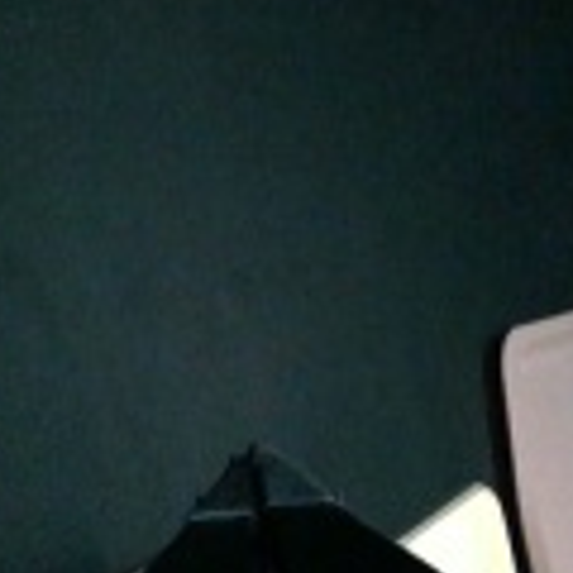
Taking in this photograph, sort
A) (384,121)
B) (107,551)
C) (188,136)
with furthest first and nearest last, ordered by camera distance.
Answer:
(384,121) → (188,136) → (107,551)

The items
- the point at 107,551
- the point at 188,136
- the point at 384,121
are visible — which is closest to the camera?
the point at 107,551

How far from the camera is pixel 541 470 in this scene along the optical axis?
369 millimetres

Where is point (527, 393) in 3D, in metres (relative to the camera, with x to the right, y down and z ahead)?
(0.118, 0.040, 0.373)

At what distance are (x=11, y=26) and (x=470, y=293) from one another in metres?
0.231

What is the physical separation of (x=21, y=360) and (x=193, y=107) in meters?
0.102

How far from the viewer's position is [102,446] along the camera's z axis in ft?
0.777

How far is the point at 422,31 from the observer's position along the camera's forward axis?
38.8cm

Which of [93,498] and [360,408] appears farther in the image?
[360,408]

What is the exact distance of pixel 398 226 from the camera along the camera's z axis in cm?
34.9

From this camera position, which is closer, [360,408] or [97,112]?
[97,112]

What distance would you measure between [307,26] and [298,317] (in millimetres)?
100

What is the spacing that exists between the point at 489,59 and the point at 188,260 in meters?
0.226

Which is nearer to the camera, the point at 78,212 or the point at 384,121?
the point at 78,212

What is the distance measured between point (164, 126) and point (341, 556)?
0.649ft

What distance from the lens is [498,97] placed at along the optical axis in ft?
1.384

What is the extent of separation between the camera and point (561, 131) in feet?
1.501

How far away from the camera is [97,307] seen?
24.6cm

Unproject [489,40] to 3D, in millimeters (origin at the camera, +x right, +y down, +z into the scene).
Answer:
(110, -100, 426)

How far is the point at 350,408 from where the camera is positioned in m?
0.309

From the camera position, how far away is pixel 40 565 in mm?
217

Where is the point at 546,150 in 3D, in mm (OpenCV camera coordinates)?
(148, -57, 443)

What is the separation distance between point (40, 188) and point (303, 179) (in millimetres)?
115
